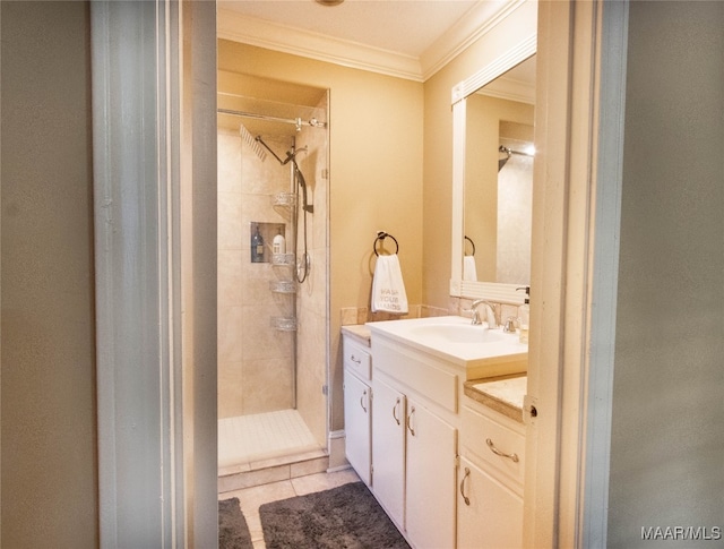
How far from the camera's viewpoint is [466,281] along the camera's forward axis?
83.0 inches

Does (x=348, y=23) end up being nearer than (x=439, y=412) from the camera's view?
No

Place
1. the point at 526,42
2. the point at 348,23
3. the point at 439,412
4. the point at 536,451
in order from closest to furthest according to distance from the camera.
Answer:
1. the point at 536,451
2. the point at 439,412
3. the point at 526,42
4. the point at 348,23

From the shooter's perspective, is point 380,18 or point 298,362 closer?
point 380,18

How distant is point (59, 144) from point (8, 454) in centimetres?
36

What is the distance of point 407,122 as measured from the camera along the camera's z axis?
241 cm

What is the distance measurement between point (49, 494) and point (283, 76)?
216 cm

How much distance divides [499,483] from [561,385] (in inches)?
21.0

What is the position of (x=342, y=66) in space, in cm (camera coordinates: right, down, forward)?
(-12, -122, 223)

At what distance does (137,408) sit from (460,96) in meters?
2.12

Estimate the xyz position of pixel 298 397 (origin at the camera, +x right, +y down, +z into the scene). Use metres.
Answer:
(-0.51, 0.99, 3.05)

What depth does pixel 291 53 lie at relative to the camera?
213 centimetres

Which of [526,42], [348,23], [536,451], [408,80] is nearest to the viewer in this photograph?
[536,451]

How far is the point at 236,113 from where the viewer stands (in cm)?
228

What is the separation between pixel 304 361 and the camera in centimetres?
282

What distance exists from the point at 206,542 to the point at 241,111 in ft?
8.00

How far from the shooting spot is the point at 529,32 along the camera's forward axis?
1666mm

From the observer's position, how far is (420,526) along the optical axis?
1.53 metres

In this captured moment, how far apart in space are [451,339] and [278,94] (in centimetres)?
175

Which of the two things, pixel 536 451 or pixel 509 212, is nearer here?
pixel 536 451

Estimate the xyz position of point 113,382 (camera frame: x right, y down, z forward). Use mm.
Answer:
(-302, 131, 462)

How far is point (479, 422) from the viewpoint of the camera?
3.97ft

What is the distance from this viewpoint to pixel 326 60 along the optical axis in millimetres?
2191
